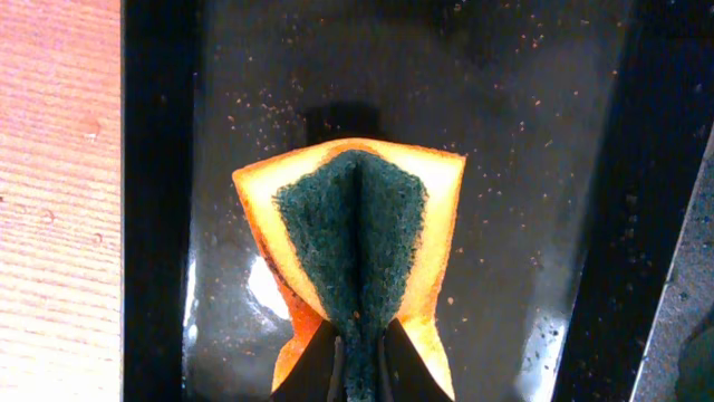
how far away is the folded orange sponge at pixel [351, 235] from the spot at pixel [669, 20]
(in cm) Roughly is fine. It may not be in the frame, in which case answer "not visible". 15
Give me the range from the camera to the spot at pixel [95, 75]. (in cm) Roughly is fine. 14
